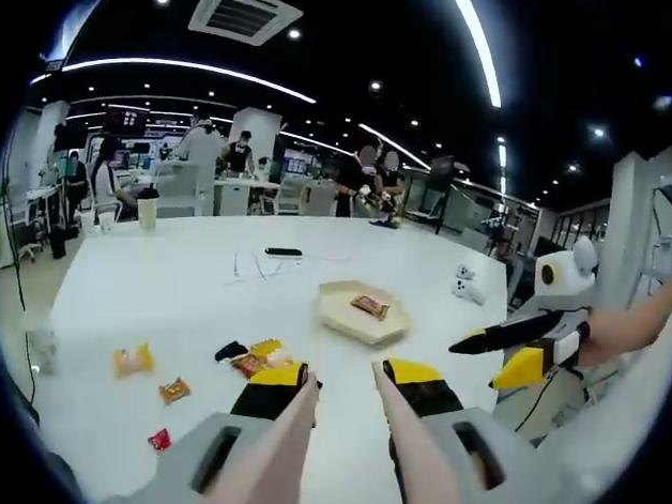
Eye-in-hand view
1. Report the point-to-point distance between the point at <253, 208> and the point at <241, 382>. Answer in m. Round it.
The actual distance between the point at <253, 208> and the point at <241, 382> is close to 3.2 m.
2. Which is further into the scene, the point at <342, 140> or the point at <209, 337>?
Between the point at <342, 140> and the point at <209, 337>, the one lying at greater depth is the point at <342, 140>.
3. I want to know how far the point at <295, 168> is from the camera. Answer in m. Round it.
The distance from the camera to the point at <295, 168> comes out to 5.3 m.
